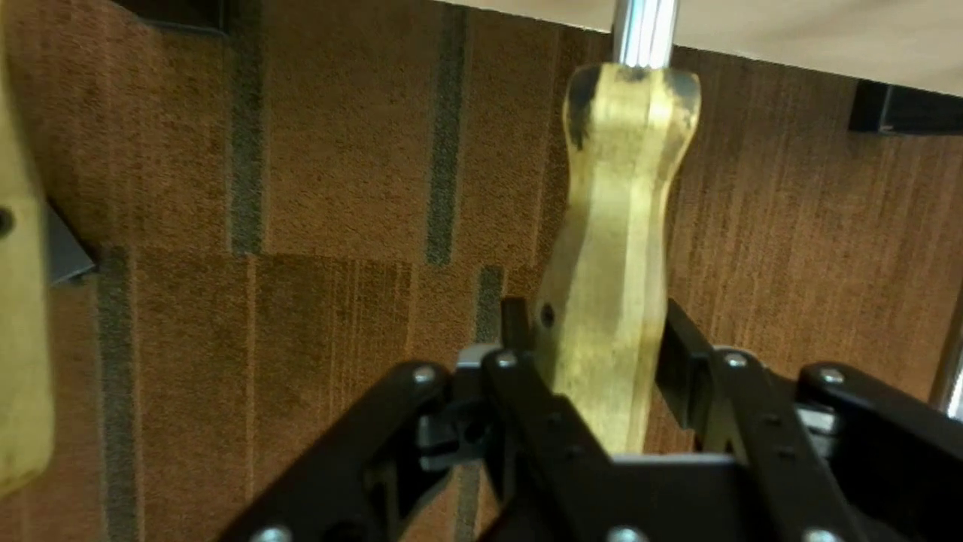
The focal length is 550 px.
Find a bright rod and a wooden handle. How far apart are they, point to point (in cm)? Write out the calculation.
Bright rod: pixel (645, 33), depth ≈ 13.9 cm
Wooden handle: pixel (618, 226), depth ≈ 14.3 cm
Offset across the image ≈ 4.9 cm
Depth offset = 14.3 − 13.9 = 0.4 cm
Total distance = √(offset across the image² + depth offset²) = √(4.9² + 0.4²) = 4.9 cm
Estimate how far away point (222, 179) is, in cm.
87.5
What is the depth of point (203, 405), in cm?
91.5
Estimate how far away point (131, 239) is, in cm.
86.0
